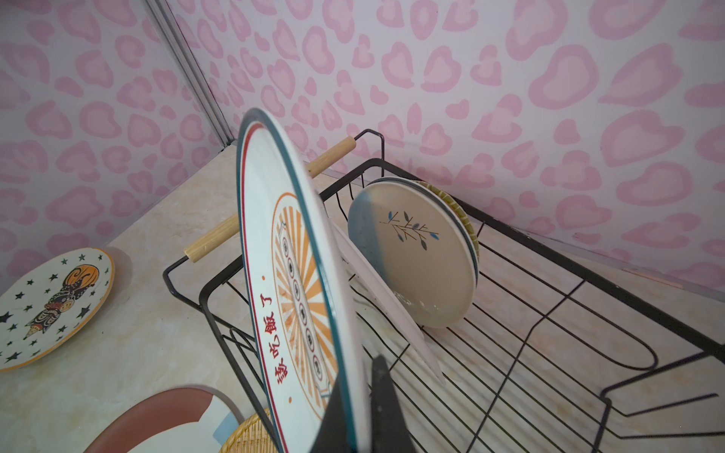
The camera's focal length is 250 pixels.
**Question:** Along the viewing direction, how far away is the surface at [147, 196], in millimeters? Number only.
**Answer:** 673

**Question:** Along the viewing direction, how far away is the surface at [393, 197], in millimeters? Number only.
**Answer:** 324

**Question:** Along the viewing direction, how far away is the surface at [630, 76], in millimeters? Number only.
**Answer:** 296

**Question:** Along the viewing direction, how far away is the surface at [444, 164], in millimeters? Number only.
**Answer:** 494

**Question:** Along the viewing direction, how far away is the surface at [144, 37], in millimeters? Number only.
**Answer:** 569

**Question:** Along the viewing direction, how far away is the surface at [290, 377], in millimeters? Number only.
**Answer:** 176

